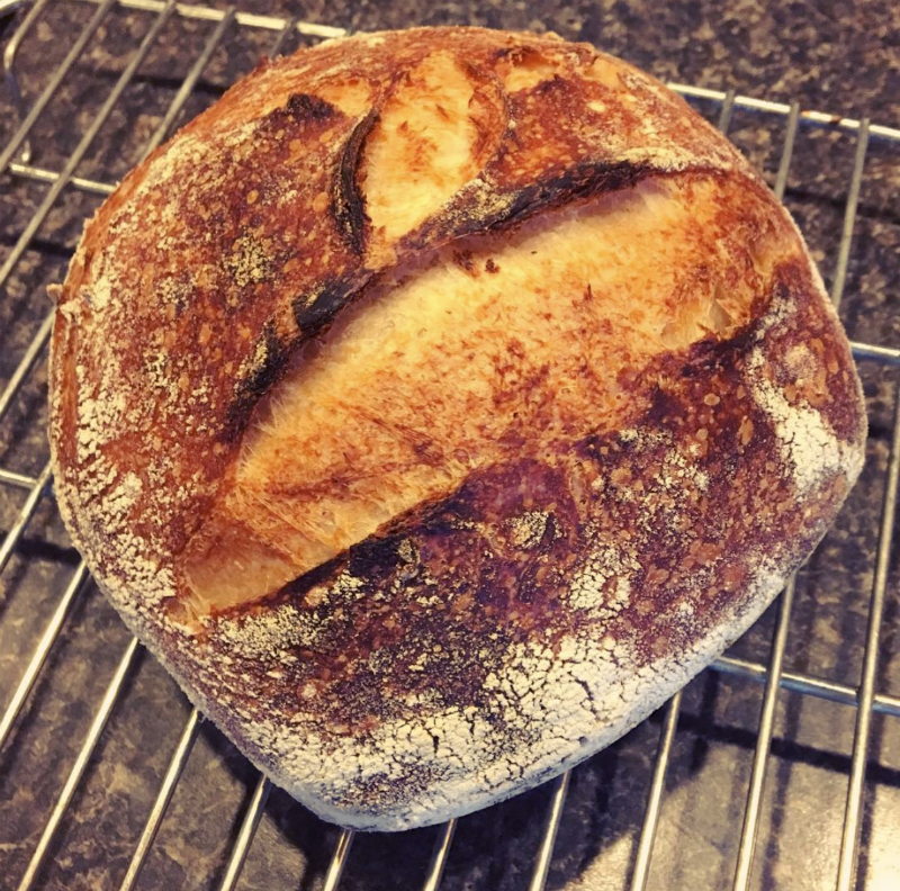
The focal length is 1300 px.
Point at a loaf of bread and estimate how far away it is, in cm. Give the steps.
Position in the image: (444, 411)
Opposite edges: (107, 591), (793, 225)
Span in the image = √((793 − 107)² + (591 − 225)²) = 778 px
True span ≈ 21.0 cm
Distance from the camera = focal length × true span ÷ span in the image = 1300 × 21.0 ÷ 778 = 35.1 cm
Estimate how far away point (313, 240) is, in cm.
35.0
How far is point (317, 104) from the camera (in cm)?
36.9
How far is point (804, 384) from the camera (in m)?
0.37
